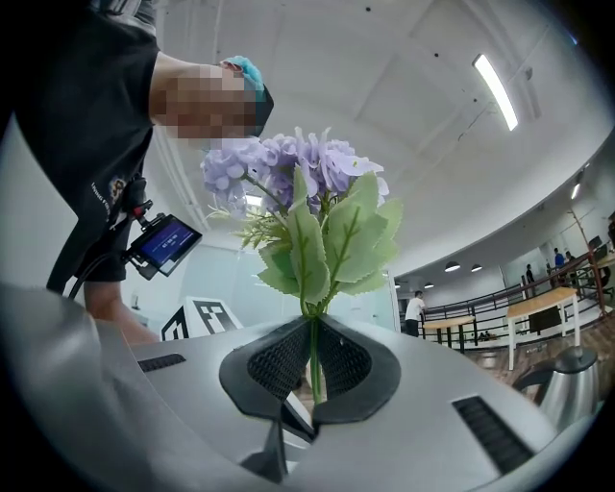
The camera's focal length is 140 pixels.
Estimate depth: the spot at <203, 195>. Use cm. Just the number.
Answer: 242
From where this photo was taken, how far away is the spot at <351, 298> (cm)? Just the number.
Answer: 329
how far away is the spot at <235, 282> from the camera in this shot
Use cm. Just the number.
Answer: 271
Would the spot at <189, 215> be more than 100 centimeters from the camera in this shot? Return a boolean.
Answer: true
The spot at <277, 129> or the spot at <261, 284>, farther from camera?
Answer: spot at <261, 284>
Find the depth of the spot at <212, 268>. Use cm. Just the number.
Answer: 264
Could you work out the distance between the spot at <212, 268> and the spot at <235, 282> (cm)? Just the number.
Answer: 59
